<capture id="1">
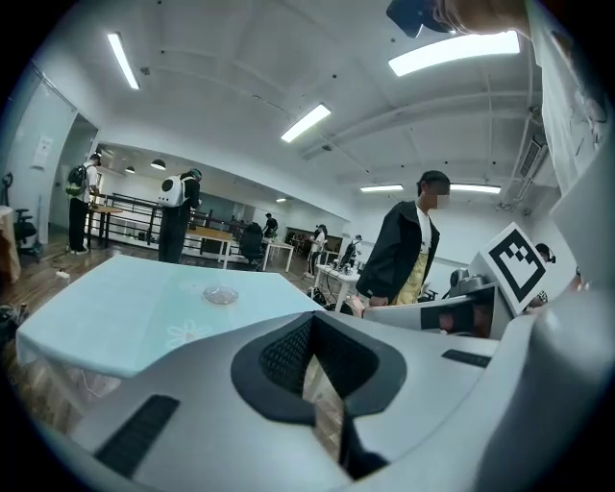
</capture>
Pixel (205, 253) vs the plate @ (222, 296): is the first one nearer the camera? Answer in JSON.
{"result": false}
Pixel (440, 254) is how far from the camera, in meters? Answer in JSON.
{"result_m": 2.95}
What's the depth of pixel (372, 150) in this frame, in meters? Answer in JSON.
{"result_m": 2.78}
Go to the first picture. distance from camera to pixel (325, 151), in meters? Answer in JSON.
{"result_m": 3.26}
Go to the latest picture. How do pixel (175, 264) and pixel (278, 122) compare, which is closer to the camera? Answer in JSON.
{"result": "pixel (175, 264)"}
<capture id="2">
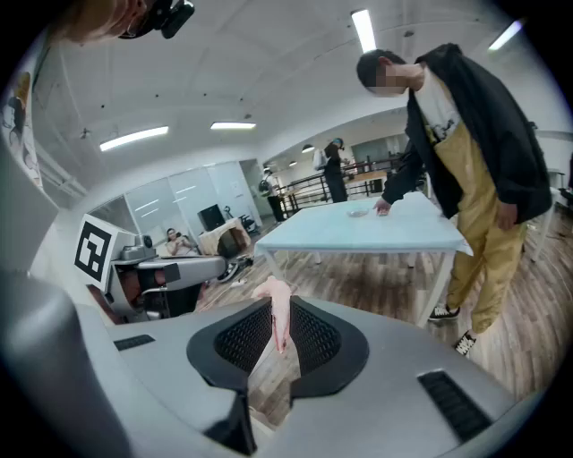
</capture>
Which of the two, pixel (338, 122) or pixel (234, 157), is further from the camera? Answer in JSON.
{"result": "pixel (234, 157)"}
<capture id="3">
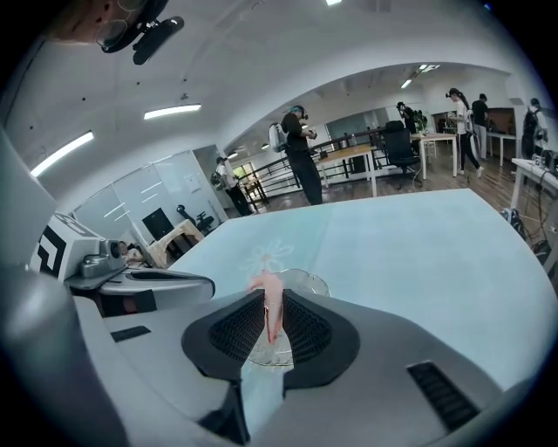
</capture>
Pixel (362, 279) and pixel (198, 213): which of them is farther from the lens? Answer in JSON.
{"result": "pixel (198, 213)"}
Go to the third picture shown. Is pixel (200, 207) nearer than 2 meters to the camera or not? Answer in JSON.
{"result": false}
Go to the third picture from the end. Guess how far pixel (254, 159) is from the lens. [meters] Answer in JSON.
{"result_m": 3.04}
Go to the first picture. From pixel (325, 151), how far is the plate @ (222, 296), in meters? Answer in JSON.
{"result_m": 3.78}
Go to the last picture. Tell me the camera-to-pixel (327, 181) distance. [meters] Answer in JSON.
{"result_m": 2.76}
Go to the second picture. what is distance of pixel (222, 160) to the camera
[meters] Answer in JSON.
{"result_m": 3.43}
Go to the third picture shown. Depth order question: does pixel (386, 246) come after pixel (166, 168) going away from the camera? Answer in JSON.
{"result": false}
